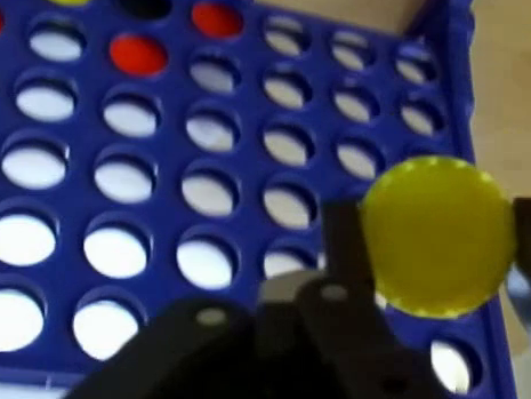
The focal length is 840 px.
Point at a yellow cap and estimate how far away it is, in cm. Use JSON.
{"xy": [434, 207], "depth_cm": 16.2}
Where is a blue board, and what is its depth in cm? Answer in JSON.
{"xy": [129, 116], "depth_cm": 34.3}
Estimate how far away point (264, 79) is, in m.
0.381
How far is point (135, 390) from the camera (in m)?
0.102
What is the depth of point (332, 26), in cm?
41.2
